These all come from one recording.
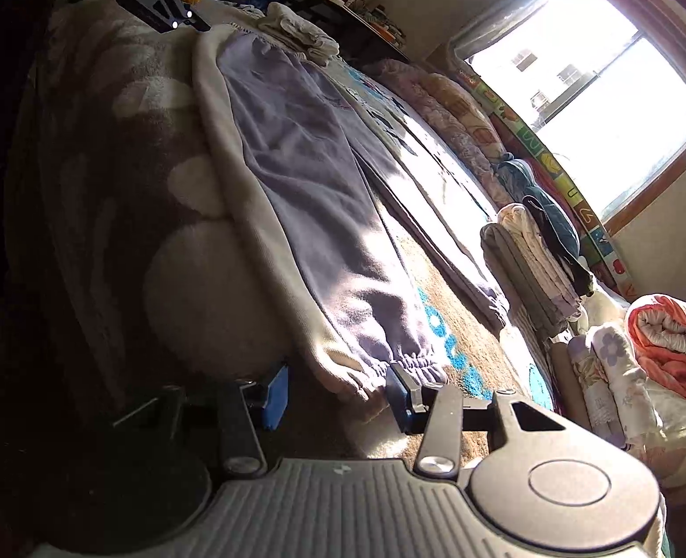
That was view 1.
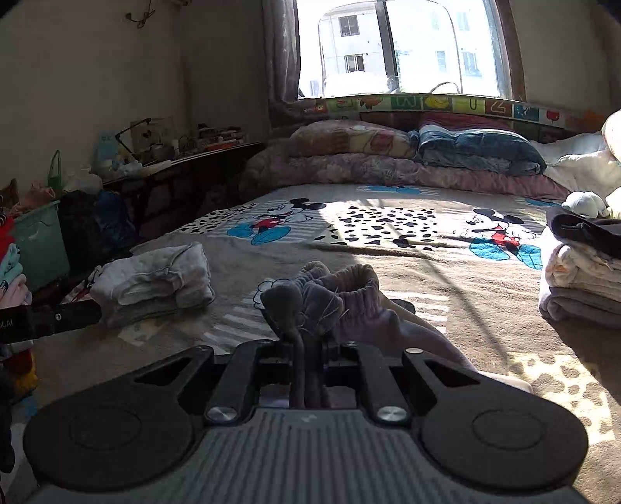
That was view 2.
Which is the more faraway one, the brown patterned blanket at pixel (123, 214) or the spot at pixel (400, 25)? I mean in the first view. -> the spot at pixel (400, 25)
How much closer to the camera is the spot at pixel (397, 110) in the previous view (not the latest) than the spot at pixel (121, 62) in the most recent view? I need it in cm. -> 26.3 centimetres
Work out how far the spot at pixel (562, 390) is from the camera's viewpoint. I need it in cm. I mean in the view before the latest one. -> 44.2 centimetres
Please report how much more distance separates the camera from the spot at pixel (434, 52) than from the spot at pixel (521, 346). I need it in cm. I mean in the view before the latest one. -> 129.4 centimetres
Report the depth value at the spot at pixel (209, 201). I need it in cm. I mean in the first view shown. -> 18.3 centimetres
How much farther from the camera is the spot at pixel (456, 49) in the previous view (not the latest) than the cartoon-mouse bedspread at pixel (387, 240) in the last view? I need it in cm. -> 87.4 centimetres
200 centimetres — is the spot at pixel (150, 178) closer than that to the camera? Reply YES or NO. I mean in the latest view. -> YES
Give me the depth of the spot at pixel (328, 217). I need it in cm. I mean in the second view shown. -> 78.2 centimetres
